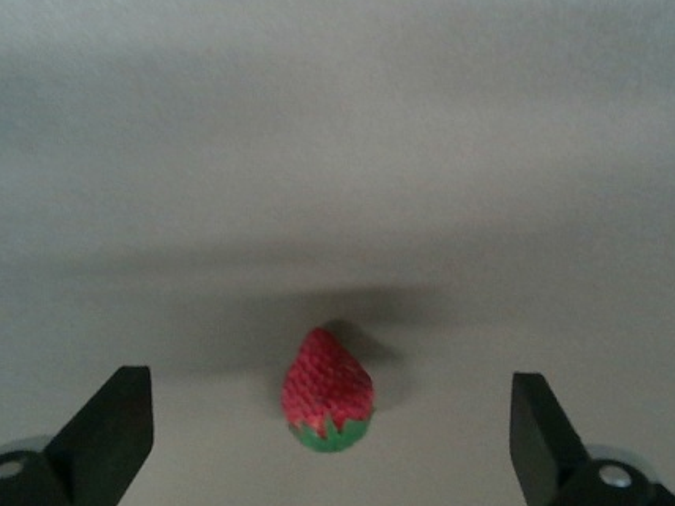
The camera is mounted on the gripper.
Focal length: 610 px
Are my finger tips less than 60 millimeters off from the strawberry?
A. No
B. Yes
Answer:
B
